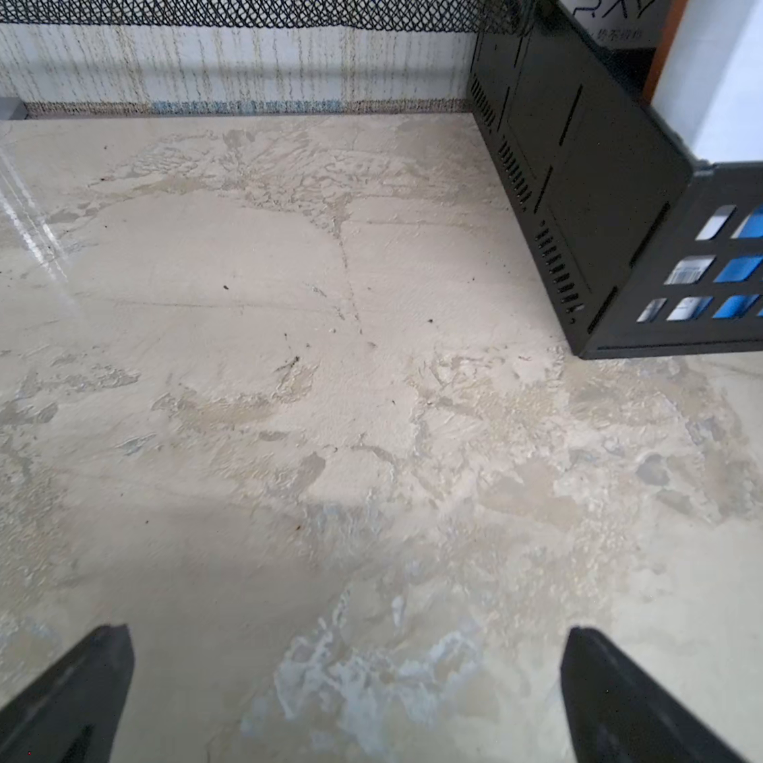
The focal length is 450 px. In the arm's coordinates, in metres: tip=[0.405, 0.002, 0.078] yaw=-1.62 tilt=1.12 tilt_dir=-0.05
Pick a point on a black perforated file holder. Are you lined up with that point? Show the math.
Black perforated file holder: pixel (691, 257)
Where the gripper would land if lowered vertically: (350, 685)
Error right in the picture ≈ 0.132 m
Error up in the picture ≈ 0.126 m
Picture right, in the arm's axes = (cos(yaw), sin(yaw)) = (cos(-1.62), sin(-1.62)) = (-0.049, -0.999)
Picture up, in the arm's axes = (-sin(yaw), cos(yaw)) = (0.999, -0.049)
Move = error right × picture right + error up × picture up = 0.132 × (-0.049, -0.999) + 0.126 × (0.999, -0.049) = (0.119, -0.138) m
New position = tip + move = (0.405, 0.002) + (0.119, -0.138) = (0.524, -0.136) m
Length of the move = √(0.119² + (-0.138)²) = 0.182 m
Lined up (within 0.02 m)? 0.182 ≥ 0.02, so no
